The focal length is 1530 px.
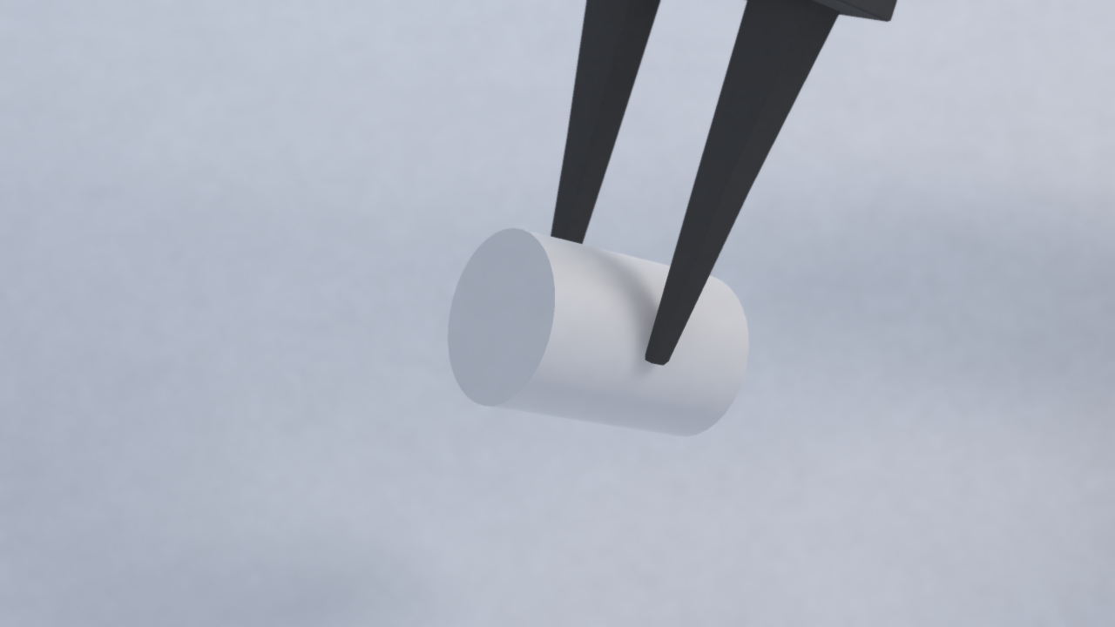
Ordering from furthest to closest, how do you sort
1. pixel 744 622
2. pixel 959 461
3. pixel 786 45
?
pixel 959 461
pixel 744 622
pixel 786 45

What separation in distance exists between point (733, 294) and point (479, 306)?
0.074 m

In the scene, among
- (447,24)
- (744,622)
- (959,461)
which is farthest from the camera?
(447,24)

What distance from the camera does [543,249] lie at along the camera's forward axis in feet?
1.285

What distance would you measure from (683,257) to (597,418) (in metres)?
0.052

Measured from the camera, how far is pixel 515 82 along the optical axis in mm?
774

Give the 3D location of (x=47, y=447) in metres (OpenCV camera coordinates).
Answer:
(-0.183, 0.048, 0.547)

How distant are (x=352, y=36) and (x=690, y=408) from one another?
0.459 m

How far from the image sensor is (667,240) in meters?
0.654

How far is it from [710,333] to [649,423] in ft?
0.100

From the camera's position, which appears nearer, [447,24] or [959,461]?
[959,461]

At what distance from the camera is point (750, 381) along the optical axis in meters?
0.575

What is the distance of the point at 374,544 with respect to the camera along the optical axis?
50.6 centimetres

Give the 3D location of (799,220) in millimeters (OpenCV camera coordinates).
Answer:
(105, -40, 666)

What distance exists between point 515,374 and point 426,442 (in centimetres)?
16.2

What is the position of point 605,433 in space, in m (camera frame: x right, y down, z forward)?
(0.017, 0.043, 0.551)

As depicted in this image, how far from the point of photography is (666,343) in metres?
0.399

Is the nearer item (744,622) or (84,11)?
(744,622)

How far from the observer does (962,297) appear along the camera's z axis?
61.8 centimetres

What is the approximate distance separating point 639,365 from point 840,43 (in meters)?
0.453

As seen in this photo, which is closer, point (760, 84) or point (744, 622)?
point (760, 84)

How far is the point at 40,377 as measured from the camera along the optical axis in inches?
22.82

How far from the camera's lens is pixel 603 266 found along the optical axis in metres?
0.402
